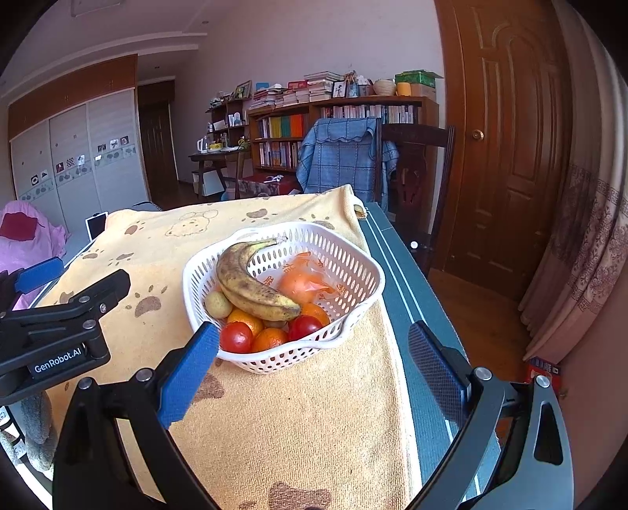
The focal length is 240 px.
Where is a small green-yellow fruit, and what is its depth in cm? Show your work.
Location: (218, 304)
Edges: (207, 294), (227, 317)
Size in pixels = sqrt((227 - 207)^2 + (317 - 294)^2) = 30 px
True size ≈ 2.8 cm
Distance from the camera = focal length * true size / size in pixels = 240 * 2.8 / 30 = 22.4 cm
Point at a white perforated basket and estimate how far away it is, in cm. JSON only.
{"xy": [353, 270], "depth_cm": 23.9}
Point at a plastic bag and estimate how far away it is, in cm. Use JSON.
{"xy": [305, 284], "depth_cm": 23.6}
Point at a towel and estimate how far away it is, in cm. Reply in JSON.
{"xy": [294, 424], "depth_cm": 15.5}
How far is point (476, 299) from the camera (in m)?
1.193
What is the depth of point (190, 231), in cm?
43.9
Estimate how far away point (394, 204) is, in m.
1.238
